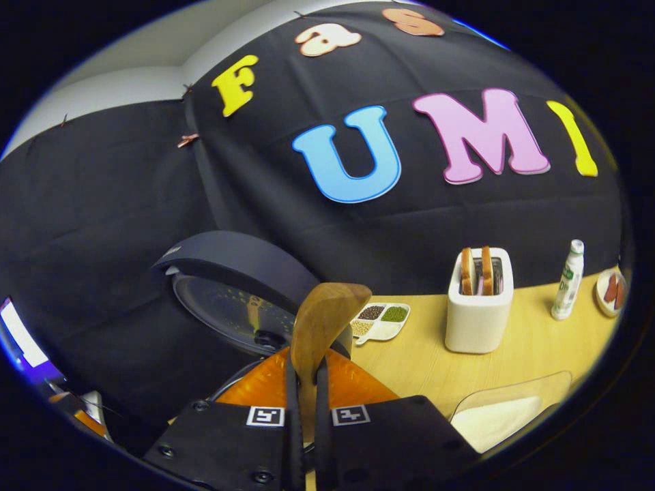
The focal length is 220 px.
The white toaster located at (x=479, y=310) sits 11 inches from the camera.
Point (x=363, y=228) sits 27 inches from the camera.
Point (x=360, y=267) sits 29 inches from the camera.
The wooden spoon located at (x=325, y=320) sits 4 inches from the camera.
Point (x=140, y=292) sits 27 inches from the camera.
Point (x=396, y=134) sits 20 inches from the camera.
